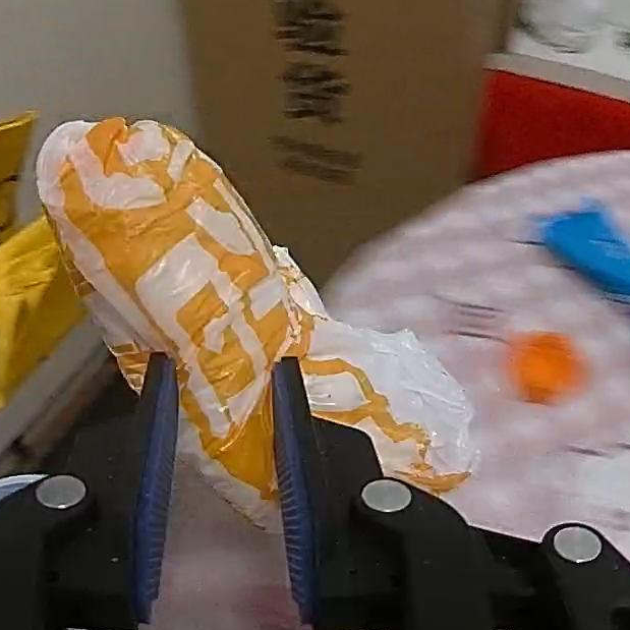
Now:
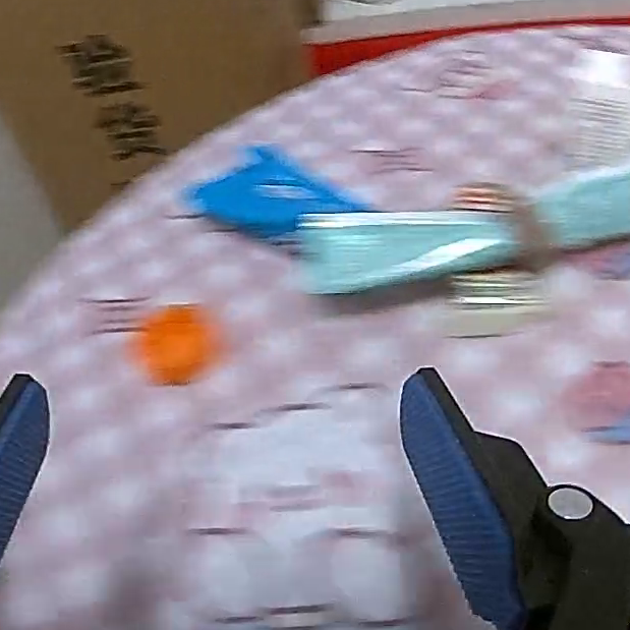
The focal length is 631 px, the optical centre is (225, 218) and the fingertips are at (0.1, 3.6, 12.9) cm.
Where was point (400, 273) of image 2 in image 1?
out of view
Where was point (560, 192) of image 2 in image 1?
out of view
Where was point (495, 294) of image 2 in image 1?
out of view
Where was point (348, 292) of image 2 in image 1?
out of view
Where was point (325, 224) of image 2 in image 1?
out of view
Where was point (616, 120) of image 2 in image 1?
out of view
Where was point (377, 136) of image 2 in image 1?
out of view
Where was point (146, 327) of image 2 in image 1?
[511, 342]
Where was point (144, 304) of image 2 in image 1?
[499, 317]
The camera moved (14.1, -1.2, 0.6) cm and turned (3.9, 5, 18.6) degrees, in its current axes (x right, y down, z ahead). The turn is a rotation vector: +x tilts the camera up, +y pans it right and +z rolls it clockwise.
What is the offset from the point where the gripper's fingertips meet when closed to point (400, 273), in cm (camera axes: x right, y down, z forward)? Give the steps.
In image 1: out of view, so can't triangulate
Estimated depth ≈ 20.7 cm
Right of the camera ≈ 5.9 cm
Down from the camera ≈ 1.8 cm
Offset = (right, down, depth) - fingertips = (5.9, 1.8, 20.7) - (0.1, 3.6, 12.9) = (5.8, -1.8, 7.8) cm
If I closed now, would that point be between the fingertips? no
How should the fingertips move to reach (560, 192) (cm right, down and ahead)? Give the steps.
In image 1: out of view, so can't triangulate
Estimated depth ≈ 20.2 cm
Right of the camera ≈ 11.9 cm
Down from the camera ≈ -0.9 cm
Offset = (right, down, depth) - fingertips = (11.9, -0.9, 20.2) - (0.1, 3.6, 12.9) = (11.8, -4.5, 7.3) cm
If I closed now, would that point be between the fingertips? no
